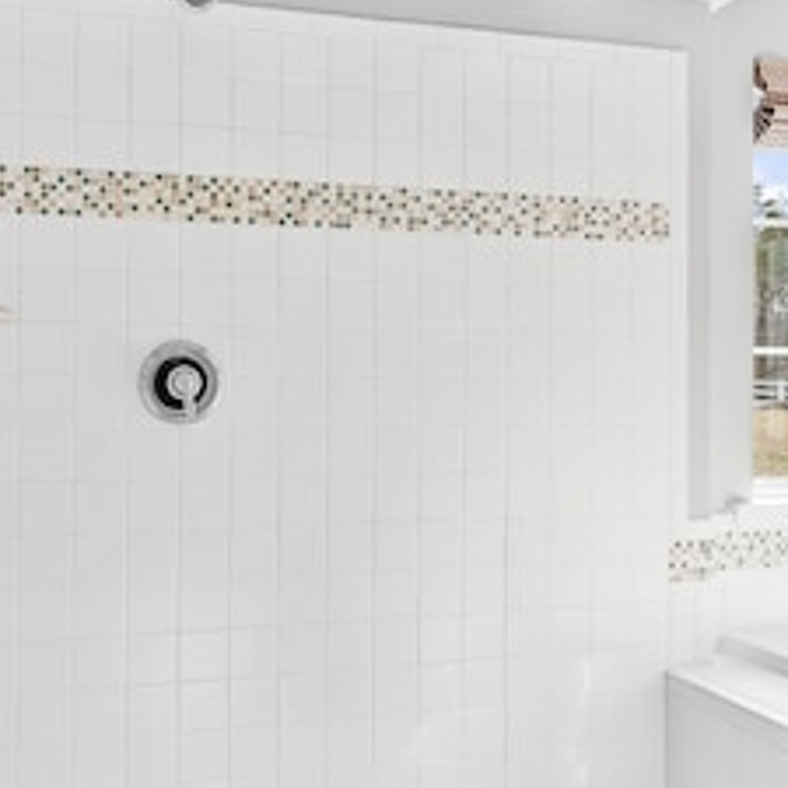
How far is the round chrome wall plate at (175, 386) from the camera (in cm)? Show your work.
Endpoints: (178, 340), (178, 424)
Real size ≈ 19.6 cm
Apparent size = 424 - 340 = 84 px
Focal length ≈ 1050 px
Distance from the camera = focal length · real size / apparent size = 1050 · 19.6 / 84 = 245.0 cm
